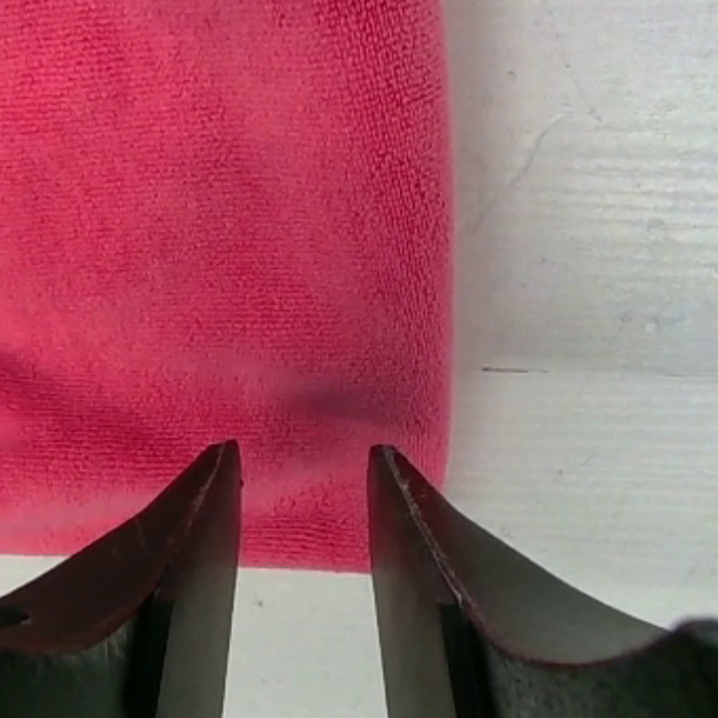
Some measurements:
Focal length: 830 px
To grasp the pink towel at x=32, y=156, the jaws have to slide left.
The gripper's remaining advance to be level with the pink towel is 4.7 cm.
